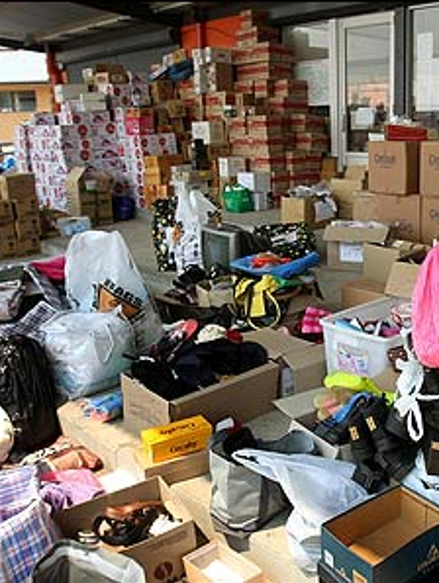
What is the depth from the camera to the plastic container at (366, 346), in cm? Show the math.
Edge pixels: (372, 300), (372, 378)
Actual span across the view ≈ 29.0 cm
Span in the image = 378 − 300 = 78 px
Focal length ≈ 620 px
Depth = focal length × actual span / span in the image = 620 × 29.0 / 78 = 230.5 cm
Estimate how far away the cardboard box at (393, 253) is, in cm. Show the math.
Edge pixels: (363, 257), (423, 257)
Actual span across the view ≈ 30.5 cm
Span in the image = 423 − 363 = 60 px
Depth = focal length × actual span / span in the image = 620 × 30.5 / 60 = 315.2 cm
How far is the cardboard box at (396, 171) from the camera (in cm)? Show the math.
Edge pixels: (393, 140), (393, 195)
Actual span across the view ≈ 31.7 cm
Span in the image = 195 − 140 = 55 px
Depth = focal length × actual span / span in the image = 620 × 31.7 / 55 = 357.3 cm
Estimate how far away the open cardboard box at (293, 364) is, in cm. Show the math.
Edge pixels: (245, 333), (321, 385)
Actual span across the view ≈ 35.6 cm
Span in the image = √((321 − 245)² + (385 − 333)²) = 92 px
Depth = focal length × actual span / span in the image = 620 × 35.6 / 92 = 239.9 cm
